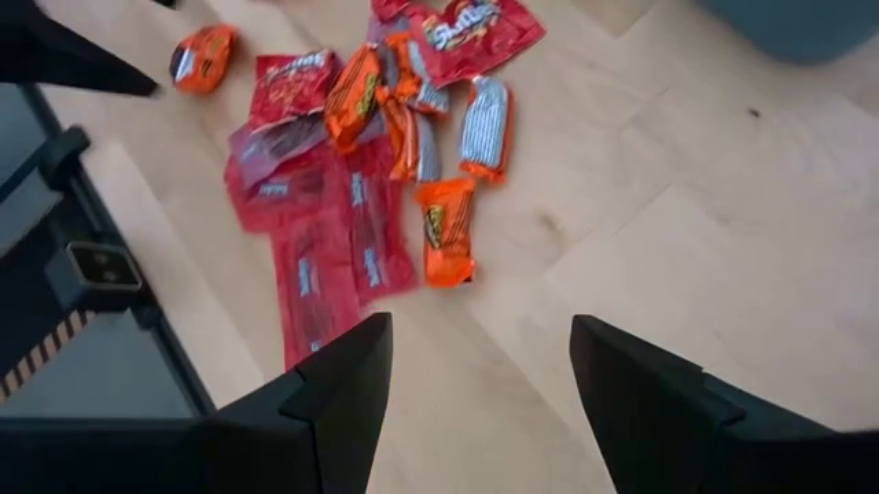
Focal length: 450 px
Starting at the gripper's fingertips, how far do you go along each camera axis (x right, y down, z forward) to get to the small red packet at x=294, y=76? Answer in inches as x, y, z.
(-4.7, -5.8, 8.7)
